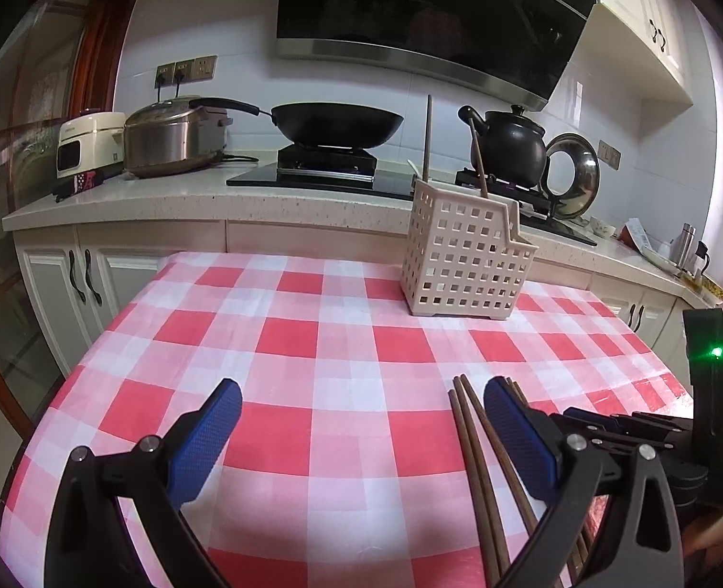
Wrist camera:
[request] Which is closer: the chopsticks located at (474, 443), pixel (327, 504)?
A. the chopsticks located at (474, 443)
B. pixel (327, 504)
[reply] B.
[request] For this photo, is pixel (124, 275) or pixel (196, 286) closer to the camera?
A. pixel (196, 286)
B. pixel (124, 275)
[reply] A.
[request] In the actual world, the chopsticks located at (474, 443) is how far from pixel (196, 286)?
A. 75.0 cm
B. 16.6 cm
C. 35.2 cm
D. 7.8 cm
[reply] C.
[request] Pick the farther one: pixel (468, 486) or pixel (202, 348).
A. pixel (202, 348)
B. pixel (468, 486)
[reply] A.
[request] So is pixel (220, 285) further from the camera than 15 cm, would you say?
A. No
B. Yes
[reply] B.
[request] In this picture, how far from the camera is pixel (370, 368)?
A. 25.5 cm
B. 40.5 cm
[reply] A.
[request] Length of the straight line joining pixel (468, 486) and pixel (327, 504)?
A. 9.3 cm
B. 38.1 cm
C. 14.9 cm
D. 23.8 cm
[reply] A.
